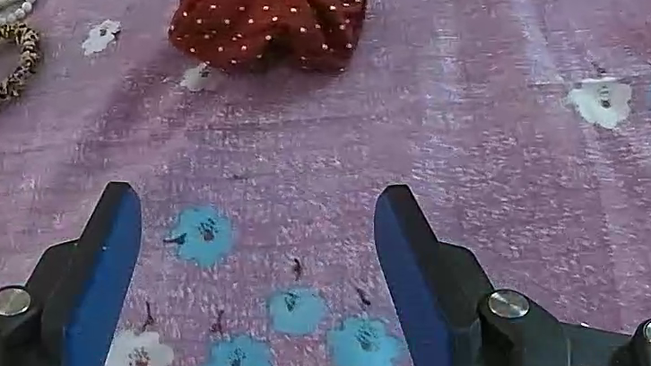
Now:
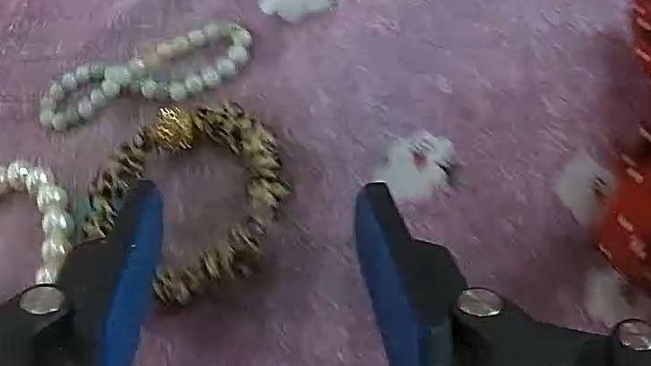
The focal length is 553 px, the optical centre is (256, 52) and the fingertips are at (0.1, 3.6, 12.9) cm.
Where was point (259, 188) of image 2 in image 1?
[23, 55]
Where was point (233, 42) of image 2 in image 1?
[25, 0]
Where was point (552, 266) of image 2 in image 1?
[160, 66]
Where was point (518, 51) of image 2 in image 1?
out of view
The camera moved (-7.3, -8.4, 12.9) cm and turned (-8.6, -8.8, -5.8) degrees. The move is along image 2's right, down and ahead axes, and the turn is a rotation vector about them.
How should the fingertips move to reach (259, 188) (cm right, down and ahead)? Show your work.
Same point in image 1: (23, 55)
Lens distortion: large, but it mostly cancels out here
Corrected for the turn = (23, 55) rotated by (8.6, 8.8, 5.8) degrees = (120, -45)
Parallax in y = -45 - 188 = -233 px
Pixels from centre = -45 - 52 = -97 px
Depth = (focal length * move down - pixels from centre * move ahead) / parallax = (553 * (-8.4) - (-97) * 12.9) / (-233) = (-4645.2 - (-1251.3)) / (-233) = -3393.9 / (-233) = 14.6 cm
Right of the camera = (x - centre x) * depth / focal length = (259 - 256) * 14.6 / 553 = 0.1 cm
Down from the camera = (y - centre y) * depth / focal length = (188 - 52) * 14.6 / 553 = 3.6 cm
Offset = (right, down, depth) - fingertips = (0.1, 3.6, 14.6) - (0.1, 3.6, 12.9) = (0.0, 0.0, 1.7) cm
If I closed now, would that point be between the fingertips? no
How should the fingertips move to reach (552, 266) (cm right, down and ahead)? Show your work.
Same point in image 1: (160, 66)
Lens distortion: too large to triangulate
Depth ~ 11.1 cm
Right of the camera ~ 7.1 cm
Down from the camera ~ 5.1 cm
Offset = (right, down, depth) - fingertips = (7.1, 5.1, 11.1) - (0.1, 3.6, 12.9) = (7.0, 1.5, -1.8) cm
If I closed now, would that point be between the fingertips? no
